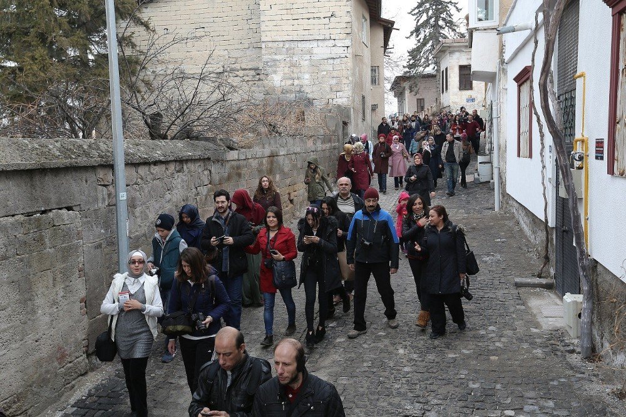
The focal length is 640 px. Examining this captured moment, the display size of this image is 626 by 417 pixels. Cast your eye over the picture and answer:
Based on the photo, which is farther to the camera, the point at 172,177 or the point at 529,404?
the point at 172,177

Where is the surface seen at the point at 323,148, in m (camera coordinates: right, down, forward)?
(0.31, -1.80, 19.19)

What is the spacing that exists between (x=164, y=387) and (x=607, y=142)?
5020 millimetres

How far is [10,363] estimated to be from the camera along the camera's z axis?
17.9 ft

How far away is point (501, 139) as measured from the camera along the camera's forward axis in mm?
17266

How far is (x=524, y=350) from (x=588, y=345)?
0.73m

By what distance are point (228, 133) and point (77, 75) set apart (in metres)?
7.35

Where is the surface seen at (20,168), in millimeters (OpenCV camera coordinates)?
(-2557, -354, 5566)

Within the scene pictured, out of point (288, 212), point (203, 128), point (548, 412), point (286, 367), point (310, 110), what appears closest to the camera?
point (286, 367)

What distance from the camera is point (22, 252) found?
18.5ft

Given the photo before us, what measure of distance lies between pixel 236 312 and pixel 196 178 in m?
3.06

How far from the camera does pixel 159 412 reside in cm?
594

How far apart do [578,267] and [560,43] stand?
366 cm

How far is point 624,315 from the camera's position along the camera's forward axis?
5.34 meters

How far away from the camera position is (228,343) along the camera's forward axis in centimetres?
393

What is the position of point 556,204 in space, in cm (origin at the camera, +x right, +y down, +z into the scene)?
(337, -6, 882)

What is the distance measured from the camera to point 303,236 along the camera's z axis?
7379 mm

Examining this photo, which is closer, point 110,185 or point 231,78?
point 110,185

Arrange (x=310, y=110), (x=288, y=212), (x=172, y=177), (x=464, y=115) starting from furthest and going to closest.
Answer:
(x=464, y=115) > (x=310, y=110) > (x=288, y=212) > (x=172, y=177)

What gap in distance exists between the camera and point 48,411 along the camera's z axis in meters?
5.91

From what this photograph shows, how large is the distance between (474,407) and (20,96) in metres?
15.1

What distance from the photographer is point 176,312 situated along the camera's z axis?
5539 millimetres

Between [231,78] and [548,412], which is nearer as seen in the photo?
[548,412]
